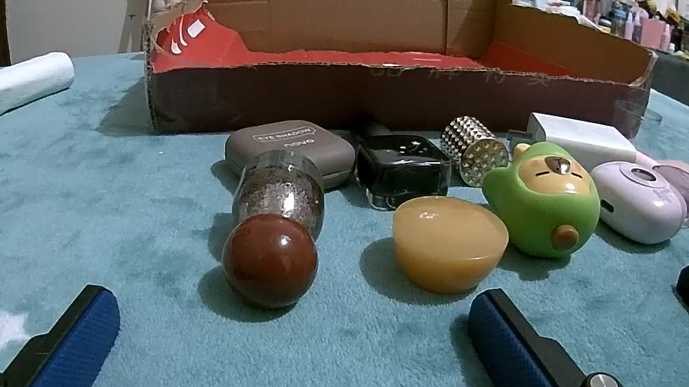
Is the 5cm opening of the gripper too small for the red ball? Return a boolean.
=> false
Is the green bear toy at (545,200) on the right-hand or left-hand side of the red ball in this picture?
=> right
